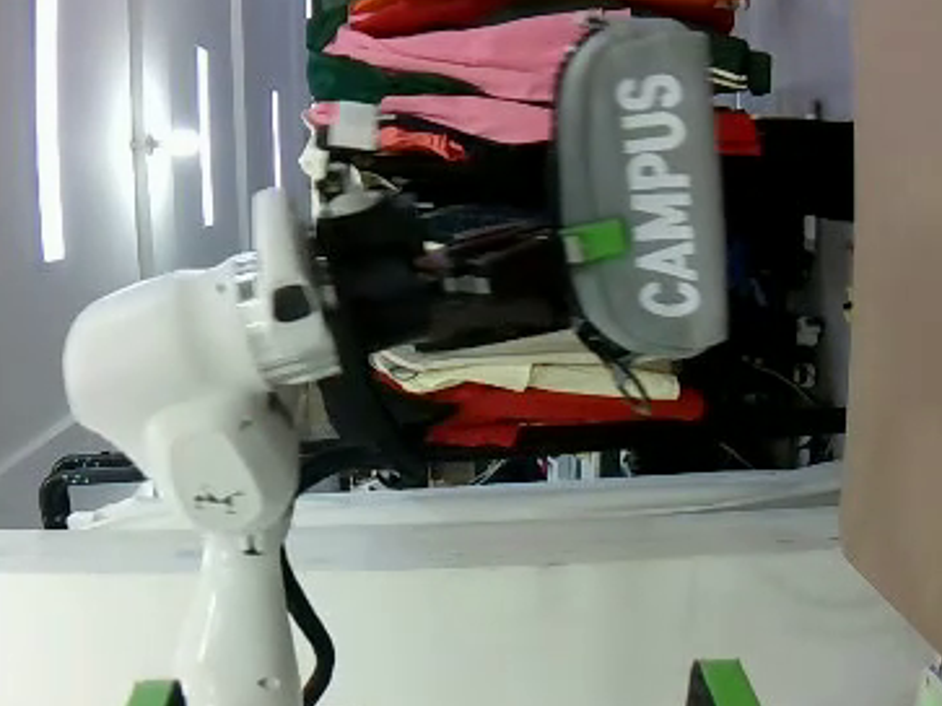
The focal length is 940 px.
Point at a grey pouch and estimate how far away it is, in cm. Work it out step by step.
Position in the image: (639, 177)
Endpoints: (553, 196), (719, 184)
Apparent size = √((719 - 553)² + (196 - 184)²) = 166 px
Real size ≈ 10.0 cm
Depth = focal length × real size / apparent size = 940 × 10.0 / 166 = 56.6 cm
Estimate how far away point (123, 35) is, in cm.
372.5
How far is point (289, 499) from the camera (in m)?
0.598
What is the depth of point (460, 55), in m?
1.671
